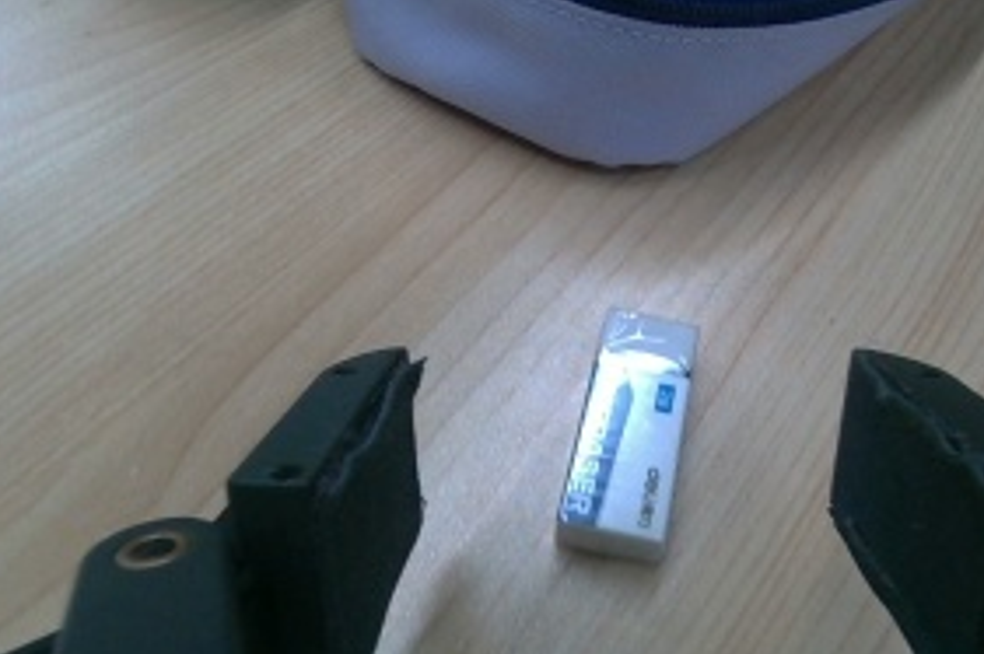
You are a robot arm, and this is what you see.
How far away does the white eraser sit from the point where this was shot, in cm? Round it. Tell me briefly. Roughly 13 cm from the viewpoint.
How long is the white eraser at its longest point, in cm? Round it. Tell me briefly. Maybe 4 cm.
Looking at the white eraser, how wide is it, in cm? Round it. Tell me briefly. 2 cm or so.
